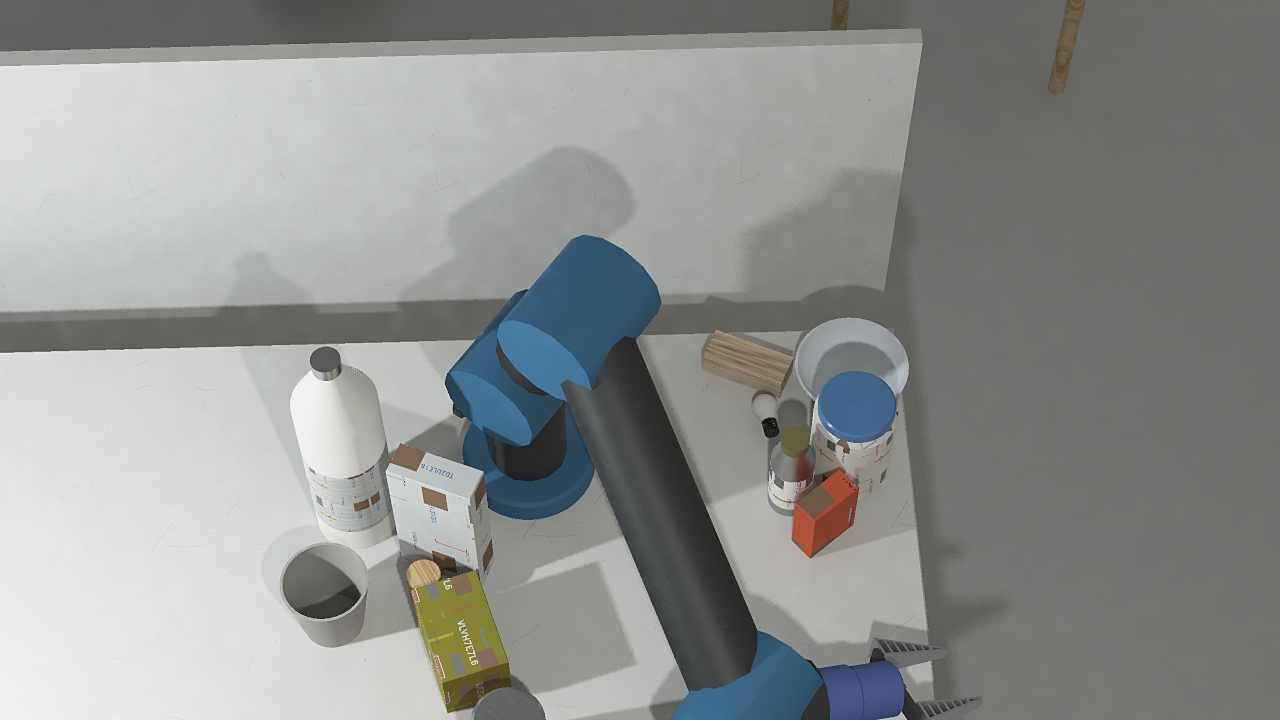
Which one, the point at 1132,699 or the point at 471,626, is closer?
the point at 471,626

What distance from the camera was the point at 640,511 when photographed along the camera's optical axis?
218.2cm

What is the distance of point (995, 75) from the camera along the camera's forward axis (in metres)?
3.928

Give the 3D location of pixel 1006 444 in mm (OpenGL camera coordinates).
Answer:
(559, -129, -3538)

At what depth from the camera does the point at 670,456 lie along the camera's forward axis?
7.193 ft

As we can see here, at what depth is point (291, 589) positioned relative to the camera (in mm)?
2396

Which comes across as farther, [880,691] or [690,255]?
[690,255]

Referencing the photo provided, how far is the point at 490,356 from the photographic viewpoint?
7.626ft

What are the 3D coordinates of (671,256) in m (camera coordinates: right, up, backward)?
(0.037, 0.123, -2.748)

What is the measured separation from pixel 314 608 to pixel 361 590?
0.067m

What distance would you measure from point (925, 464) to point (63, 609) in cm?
149.7

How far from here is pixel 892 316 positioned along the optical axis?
3665mm

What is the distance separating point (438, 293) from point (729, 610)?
0.764 metres

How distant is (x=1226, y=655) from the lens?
334.8 centimetres

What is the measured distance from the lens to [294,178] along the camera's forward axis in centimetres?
259.6

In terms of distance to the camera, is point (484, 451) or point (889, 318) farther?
point (889, 318)

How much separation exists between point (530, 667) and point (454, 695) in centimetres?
9.7
